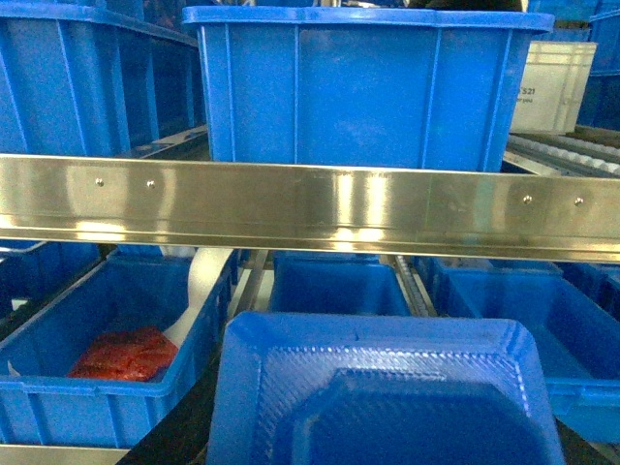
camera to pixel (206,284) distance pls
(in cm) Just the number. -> 102.4
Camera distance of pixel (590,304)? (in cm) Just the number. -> 95.9
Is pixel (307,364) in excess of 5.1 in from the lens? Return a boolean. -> False
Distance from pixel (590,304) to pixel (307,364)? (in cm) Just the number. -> 111.7
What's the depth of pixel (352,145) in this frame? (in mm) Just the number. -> 411
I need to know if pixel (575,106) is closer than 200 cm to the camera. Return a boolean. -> True
